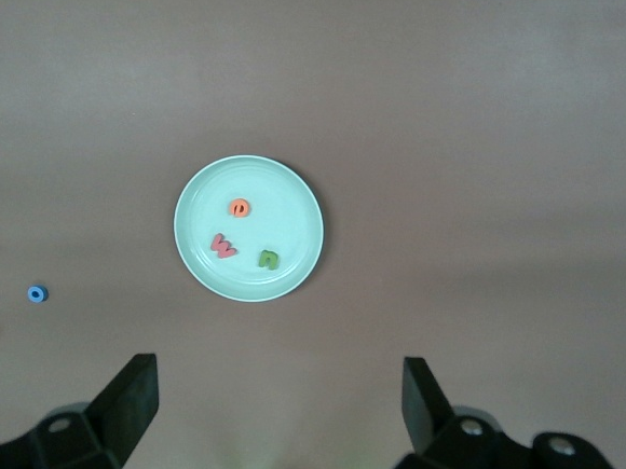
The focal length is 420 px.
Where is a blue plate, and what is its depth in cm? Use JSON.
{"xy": [276, 239], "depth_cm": 56.6}
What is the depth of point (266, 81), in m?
0.53
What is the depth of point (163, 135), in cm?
55.4
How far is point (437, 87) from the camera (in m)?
0.51
